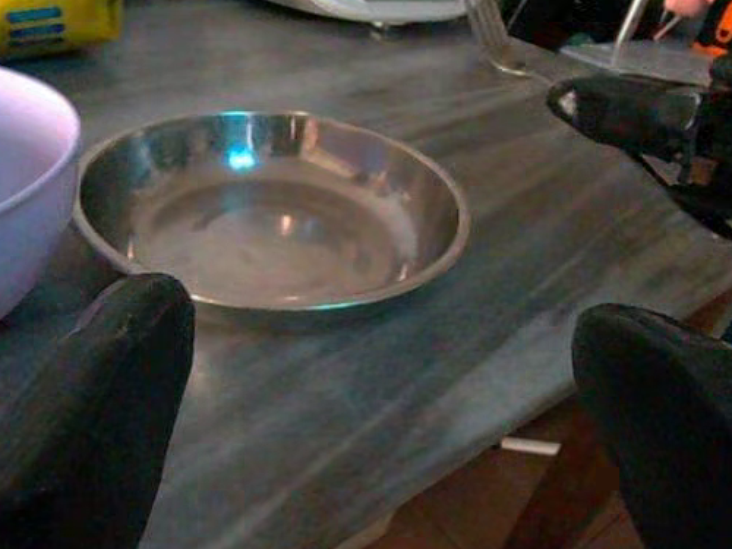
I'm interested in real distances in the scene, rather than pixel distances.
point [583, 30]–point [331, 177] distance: 676 mm
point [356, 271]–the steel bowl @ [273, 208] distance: 51 mm
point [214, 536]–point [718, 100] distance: 213 mm
